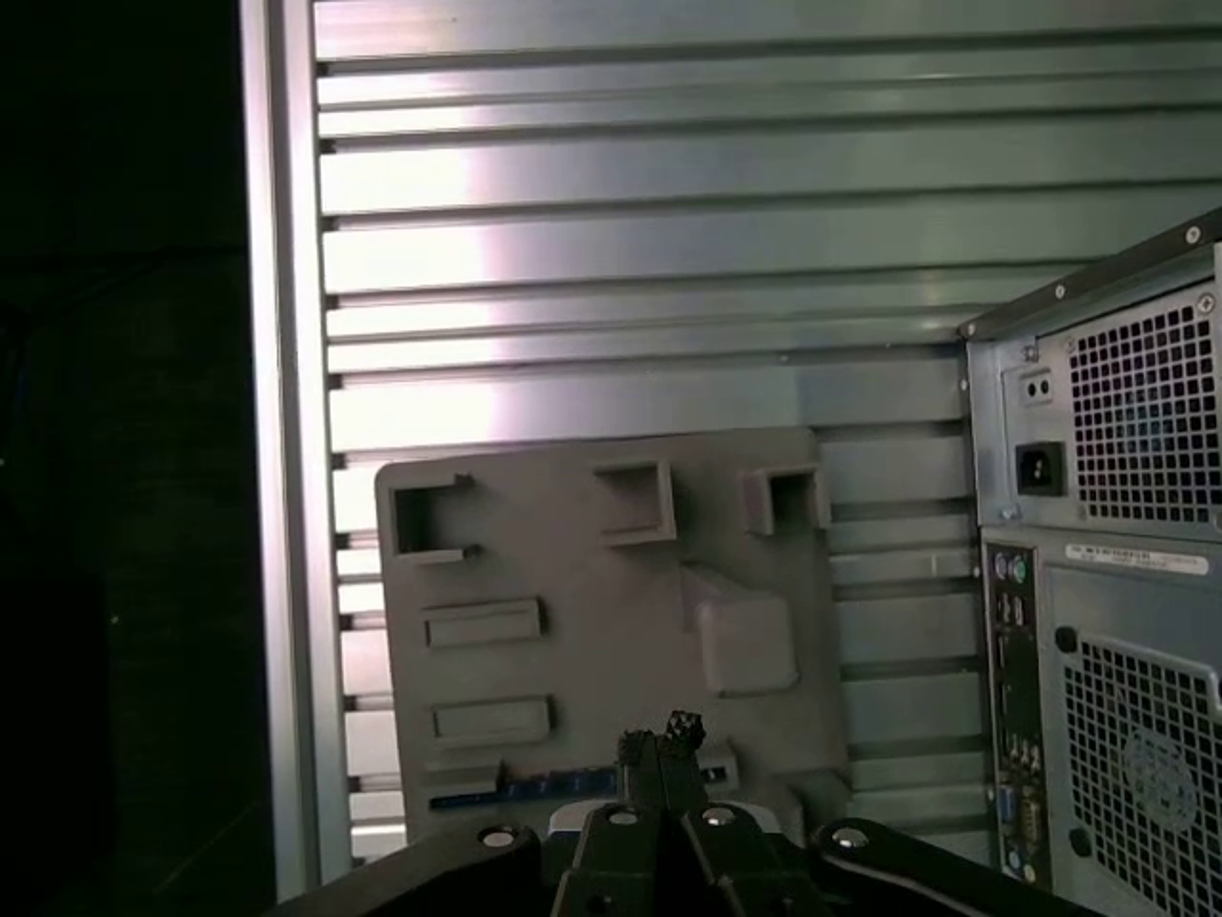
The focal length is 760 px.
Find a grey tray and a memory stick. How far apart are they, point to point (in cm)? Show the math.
Grey tray: pixel (573, 574), depth ≈ 36.7 cm
Memory stick: pixel (518, 789), depth ≈ 34.9 cm
Gap in the image plane ≈ 10.1 cm
Depth gap = 36.7 - 34.9 = 1.8 cm
Straight-line distance = sqrt(gap in the image plane^2 + depth gap^2) = sqrt(10.1^2 + 1.8^2) = 10.3 cm
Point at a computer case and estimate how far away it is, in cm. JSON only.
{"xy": [1110, 440], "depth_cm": 29.2}
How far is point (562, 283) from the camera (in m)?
0.379
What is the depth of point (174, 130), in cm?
118.1
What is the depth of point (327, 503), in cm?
37.2
